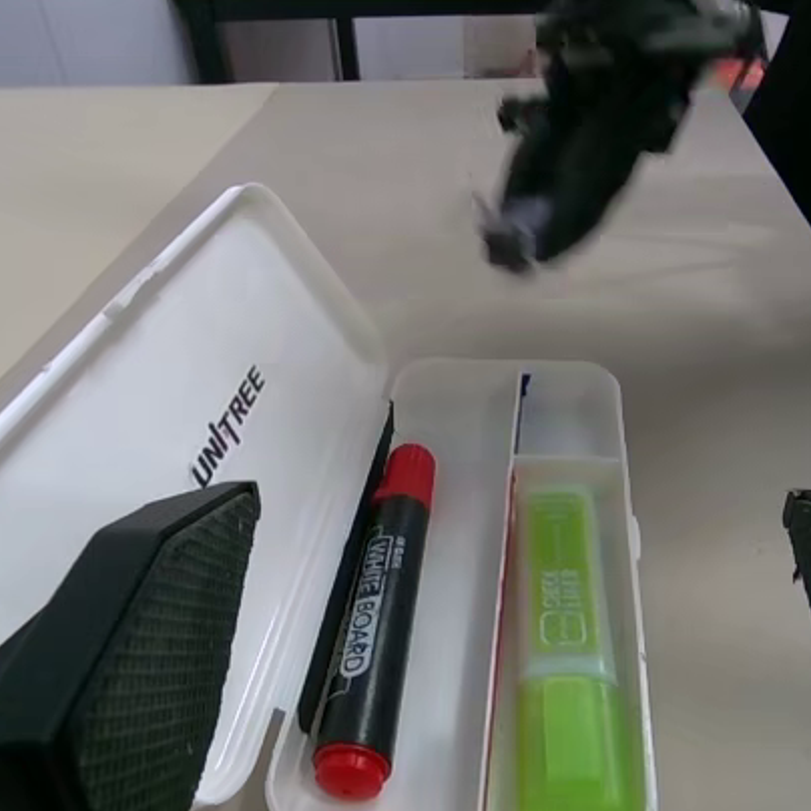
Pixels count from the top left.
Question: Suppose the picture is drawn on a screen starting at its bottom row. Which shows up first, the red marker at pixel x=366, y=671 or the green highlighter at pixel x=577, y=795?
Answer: the green highlighter

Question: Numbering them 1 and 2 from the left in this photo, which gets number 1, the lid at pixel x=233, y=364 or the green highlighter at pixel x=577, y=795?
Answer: the lid

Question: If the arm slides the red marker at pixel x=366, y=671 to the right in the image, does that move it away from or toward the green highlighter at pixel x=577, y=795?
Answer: toward

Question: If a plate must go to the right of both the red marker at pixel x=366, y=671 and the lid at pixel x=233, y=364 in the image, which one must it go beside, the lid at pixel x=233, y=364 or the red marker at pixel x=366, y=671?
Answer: the red marker

